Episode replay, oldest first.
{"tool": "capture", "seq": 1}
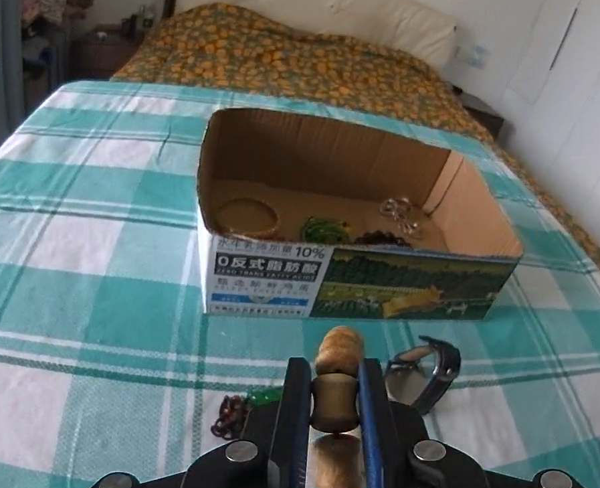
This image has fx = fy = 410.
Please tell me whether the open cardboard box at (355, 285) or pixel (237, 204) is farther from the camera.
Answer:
pixel (237, 204)
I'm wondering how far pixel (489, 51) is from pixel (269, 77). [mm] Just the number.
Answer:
1743
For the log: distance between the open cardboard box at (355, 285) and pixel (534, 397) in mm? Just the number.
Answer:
202
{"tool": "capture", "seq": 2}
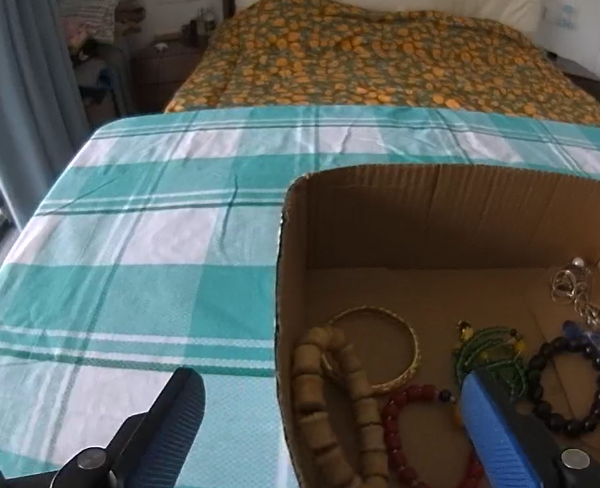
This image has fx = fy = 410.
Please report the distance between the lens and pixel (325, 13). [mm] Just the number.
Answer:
1735
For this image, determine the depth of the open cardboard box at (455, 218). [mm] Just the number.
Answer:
278
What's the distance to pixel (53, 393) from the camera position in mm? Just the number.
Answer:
237
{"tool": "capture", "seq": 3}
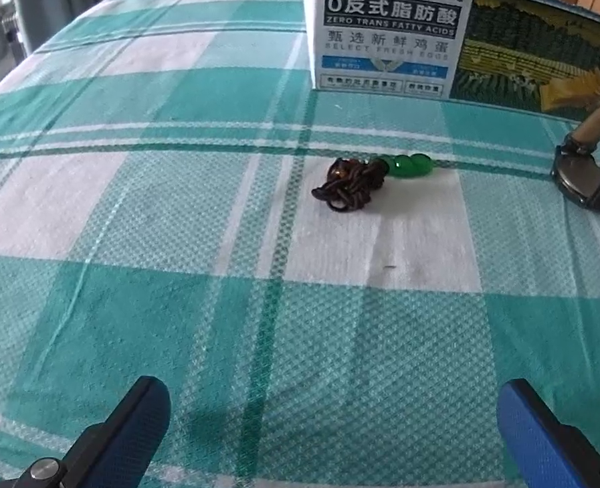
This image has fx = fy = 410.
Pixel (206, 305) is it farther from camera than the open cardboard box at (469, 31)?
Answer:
No
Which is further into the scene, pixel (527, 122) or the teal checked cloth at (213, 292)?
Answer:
pixel (527, 122)
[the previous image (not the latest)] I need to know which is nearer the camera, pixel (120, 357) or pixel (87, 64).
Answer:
pixel (120, 357)
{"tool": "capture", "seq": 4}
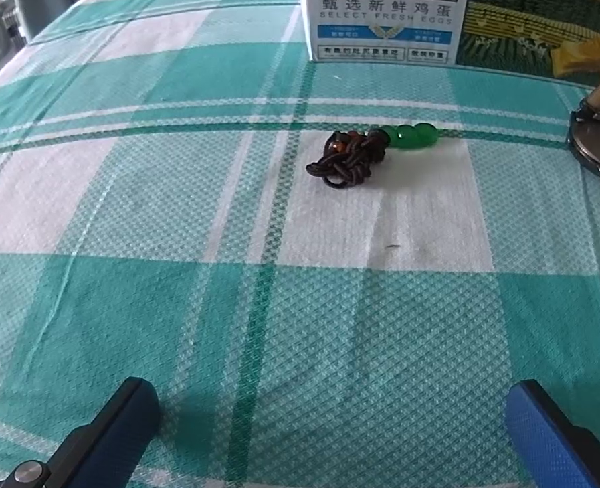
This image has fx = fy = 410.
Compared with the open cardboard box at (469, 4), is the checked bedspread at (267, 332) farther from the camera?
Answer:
No
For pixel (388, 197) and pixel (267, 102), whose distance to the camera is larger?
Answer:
pixel (267, 102)
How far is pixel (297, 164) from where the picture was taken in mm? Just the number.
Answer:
170
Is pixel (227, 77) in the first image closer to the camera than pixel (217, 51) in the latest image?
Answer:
No
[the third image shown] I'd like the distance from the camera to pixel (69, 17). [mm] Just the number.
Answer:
1318
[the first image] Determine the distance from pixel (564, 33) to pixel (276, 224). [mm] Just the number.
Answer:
2784
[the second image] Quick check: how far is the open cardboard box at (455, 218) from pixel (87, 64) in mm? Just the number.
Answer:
1993
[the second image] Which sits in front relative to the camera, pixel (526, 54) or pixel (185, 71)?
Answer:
pixel (526, 54)
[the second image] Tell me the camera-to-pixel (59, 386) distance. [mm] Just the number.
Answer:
241
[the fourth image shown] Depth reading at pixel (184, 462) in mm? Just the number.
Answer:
100
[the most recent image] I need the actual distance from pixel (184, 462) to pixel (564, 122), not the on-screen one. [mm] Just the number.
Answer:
234
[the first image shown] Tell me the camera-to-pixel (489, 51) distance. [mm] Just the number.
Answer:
2476
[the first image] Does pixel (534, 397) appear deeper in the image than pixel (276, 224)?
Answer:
No
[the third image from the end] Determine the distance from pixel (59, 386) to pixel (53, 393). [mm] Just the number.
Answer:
7
